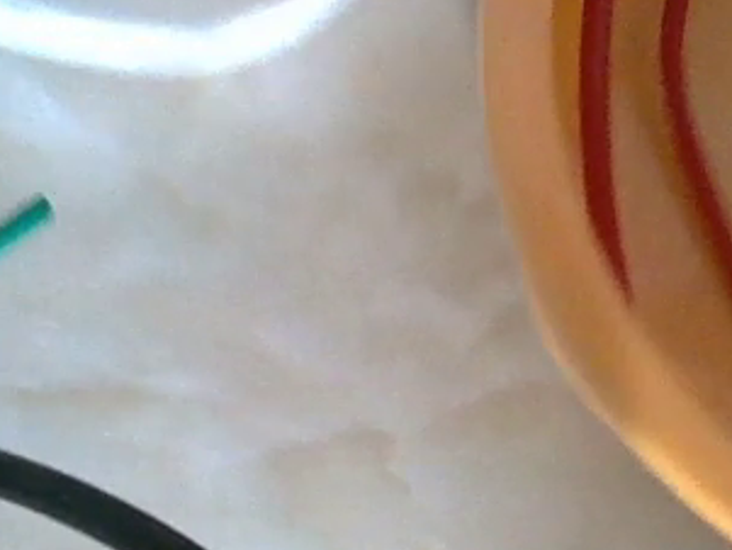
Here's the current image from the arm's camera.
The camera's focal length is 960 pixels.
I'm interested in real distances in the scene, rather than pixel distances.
- distance from point 407,410 to point 604,98? No need to be exact. Write numbers in words.
- two inches
- How far away does point 718,132 sit from the point where this was shot? No need to be exact. Write numbers in words.
- six inches
- Report the point-to-point distance between point 100,300 and point 718,132. No need to be exact. Write numbers in words.
- four inches
- Find the real distance, not the image one, between point 400,385 and point 249,354. No need to be exact. Write numbers in words.
- one inch
- So is point 249,354 further from the camera than 10 inches, would you say? Reply YES or NO.
- NO
- In this picture, how far from the camera is point 400,385? No need to be exact. Write numbers in words.
- six inches
- I need to know: is point 609,203 over 12 inches from the camera? Reply YES or NO.
- NO
- Depth reading at point 100,300? No need to be exact. Write numbers in words.
- six inches
